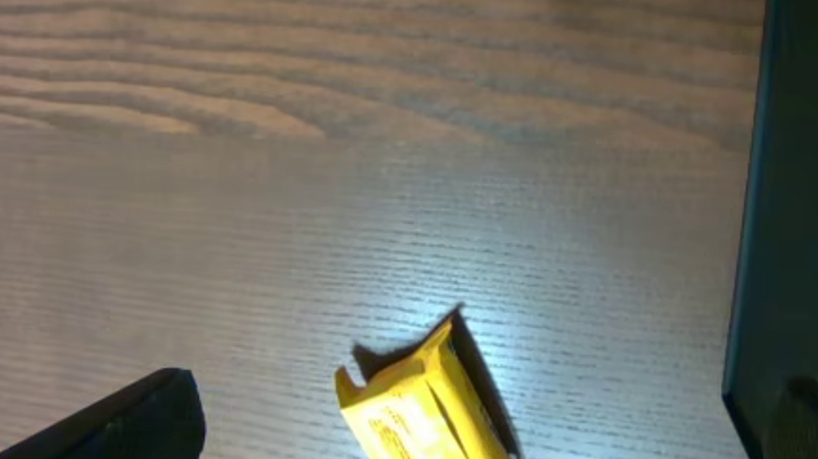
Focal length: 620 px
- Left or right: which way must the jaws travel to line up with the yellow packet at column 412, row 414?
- left
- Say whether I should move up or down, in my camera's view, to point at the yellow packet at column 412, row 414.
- down
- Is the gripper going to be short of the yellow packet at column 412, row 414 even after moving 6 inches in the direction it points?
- no
